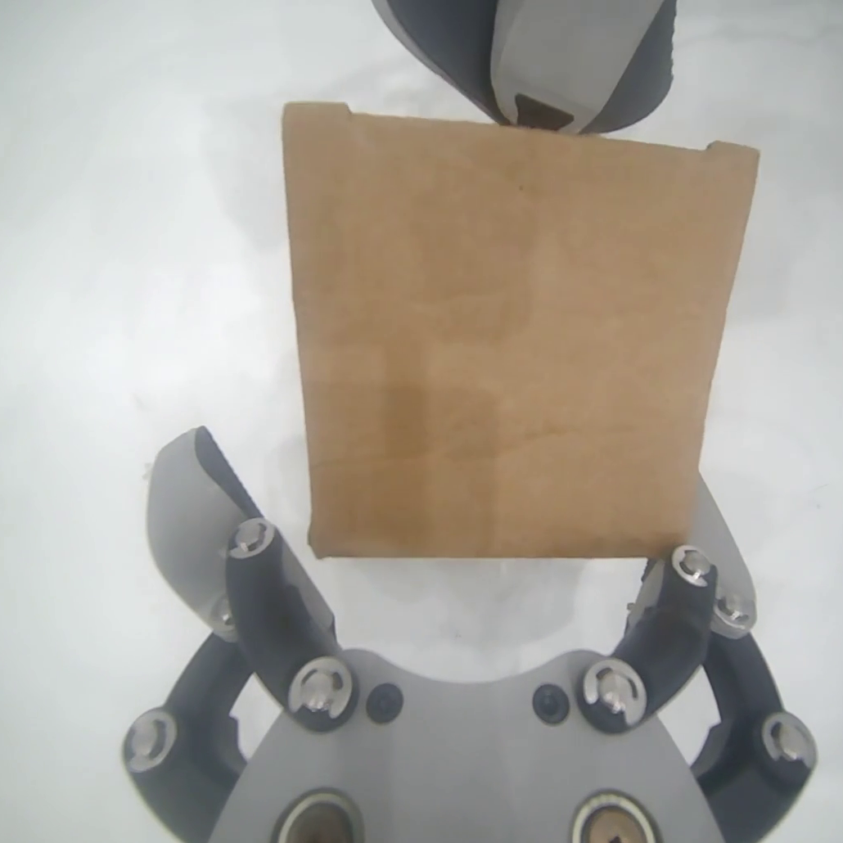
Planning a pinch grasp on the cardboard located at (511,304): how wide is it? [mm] Roughly 79 millimetres.
